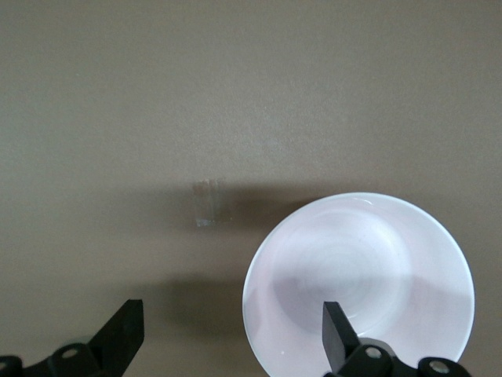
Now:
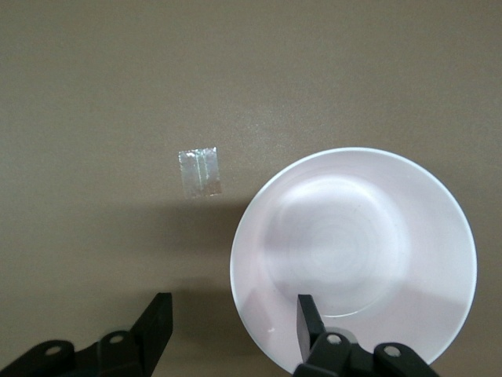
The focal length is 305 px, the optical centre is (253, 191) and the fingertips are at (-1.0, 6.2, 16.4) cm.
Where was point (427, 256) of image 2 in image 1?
[428, 282]
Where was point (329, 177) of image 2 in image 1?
[336, 211]
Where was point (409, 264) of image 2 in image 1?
[411, 285]
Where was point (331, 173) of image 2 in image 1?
[338, 208]
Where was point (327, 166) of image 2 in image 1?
[335, 204]
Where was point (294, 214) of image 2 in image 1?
[301, 243]
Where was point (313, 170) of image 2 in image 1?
[321, 207]
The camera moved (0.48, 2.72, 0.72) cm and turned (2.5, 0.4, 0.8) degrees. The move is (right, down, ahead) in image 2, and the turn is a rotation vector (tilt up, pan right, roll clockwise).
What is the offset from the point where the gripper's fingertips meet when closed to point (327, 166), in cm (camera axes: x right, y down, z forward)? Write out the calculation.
In image 1: (335, 204)
Lens distortion: small
With the camera's turn undone = (335, 204) rotated by (-2.5, -0.4, -0.8) degrees = (333, 216)
Disparity in y = 216 - 166 = 50 px
Pixels from centre = 216 - 191 = 25 px
Depth = (focal length * move down - pixels from centre * move ahead) / disparity = (305 * 2.72 - 25 * 0.72) / 50 = (829.6 - 18) / 50 = 811.6 / 50 = 16.2 cm
Right of the camera = (x - centre x) * depth / focal length = (327 - 253) * 16.2 / 305 = 3.9 cm
Down from the camera = (y - centre y) * depth / focal length = (166 - 191) * 16.2 / 305 = -1.3 cm
Offset = (right, down, depth) - fingertips = (3.9, -1.3, 16.2) - (-1.0, 6.2, 16.4) = (4.9, -7.5, -0.2) cm
Between the fingers? no
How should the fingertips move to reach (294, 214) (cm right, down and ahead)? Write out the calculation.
In image 1: (301, 243)
Lens distortion: small
With the camera's turn undone = (301, 243) rotated by (-2.5, -0.4, -0.8) degrees = (300, 256)
Disparity in y = 256 - 214 = 42 px
Pixels from centre = 256 - 191 = 65 px
Depth = (focal length * move down - pixels from centre * move ahead) / disparity = (305 * 2.72 - 65 * 0.72) / 42 = (829.6 - 46.8) / 42 = 782.8 / 42 = 18.6 cm
Right of the camera = (x - centre x) * depth / focal length = (294 - 253) * 18.6 / 305 = 2.5 cm
Down from the camera = (y - centre y) * depth / focal length = (214 - 191) * 18.6 / 305 = 1.4 cm
Offset = (right, down, depth) - fingertips = (2.5, 1.4, 18.6) - (-1.0, 6.2, 16.4) = (3.5, -4.8, 2.2) cm
Between the fingers? no
